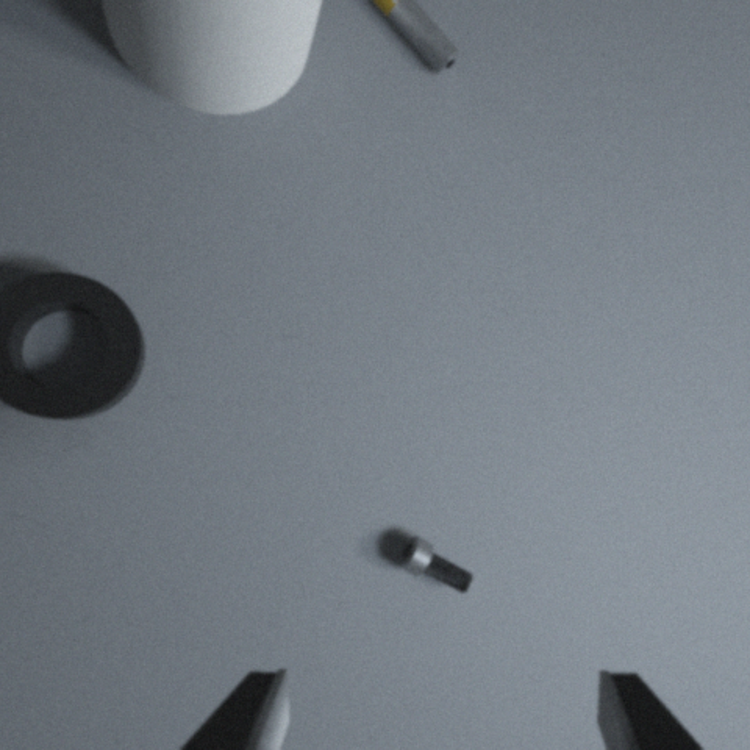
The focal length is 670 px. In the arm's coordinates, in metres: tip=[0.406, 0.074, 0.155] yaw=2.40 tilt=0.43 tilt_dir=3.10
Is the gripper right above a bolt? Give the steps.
Bolt: pixel (433, 564)
Spot straight below the gripper: (327, 567)
Offset right in the picture ~ 0.044 m
Offset up in the picture ~ 0.001 m
Picture right, in the arm's axes = (cos(yaw), sin(yaw)) = (cos(2.40), sin(2.40)) = (-0.737, 0.675)
Picture up, in the arm's axes = (-sin(yaw), cos(yaw)) = (-0.675, -0.737)
Move = offset right * picture right + offset up * picture up = 0.044 * (-0.737, 0.675) + 0.001 * (-0.675, -0.737) = (-0.033, 0.029) m
Target = tip + move = (0.406, 0.074) + (-0.033, 0.029) = (0.373, 0.103) m
Distance to move = sqrt((-0.033)**2 + 0.029**2) = 0.044 m
Lined up (within 0.02 m)? 0.044 >= 0.02, so no
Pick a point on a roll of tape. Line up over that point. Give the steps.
Roll of tape: pixel (32, 307)
Spot straight below the gripper: (327, 567)
Offset right in the picture ~ -0.112 m
Offset up in the picture ~ 0.101 m
Picture right, in the arm's axes = (cos(yaw), sin(yaw)) = (cos(2.40), sin(2.40)) = (-0.737, 0.675)
Picture up, in the arm's axes = (-sin(yaw), cos(yaw)) = (-0.675, -0.737)
Move = offset right * picture right + offset up * picture up = -0.112 * (-0.737, 0.675) + 0.101 * (-0.675, -0.737) = (0.014, -0.150) m
Target = tip + move = (0.406, 0.074) + (0.014, -0.150) = (0.420, -0.076) m
Distance to move = sqrt(0.014**2 + (-0.150)**2) = 0.151 m
Already lined up (within 0.02 m)? 0.151 >= 0.02, so no
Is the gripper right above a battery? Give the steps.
Battery: pixel (421, 32)
Spot straight below the gripper: (327, 567)
Offset right in the picture ~ 0.035 m
Offset up in the picture ~ 0.243 m
Picture right, in the arm's axes = (cos(yaw), sin(yaw)) = (cos(2.40), sin(2.40)) = (-0.737, 0.675)
Picture up, in the arm's axes = (-sin(yaw), cos(yaw)) = (-0.675, -0.737)
Move = offset right * picture right + offset up * picture up = 0.035 * (-0.737, 0.675) + 0.243 * (-0.675, -0.737) = (-0.190, -0.155) m
Target = tip + move = (0.406, 0.074) + (-0.190, -0.155) = (0.216, -0.081) m
Distance to move = sqrt((-0.190)**2 + (-0.155)**2) = 0.245 m
Lined up (within 0.02 m)? 0.245 >= 0.02, so no
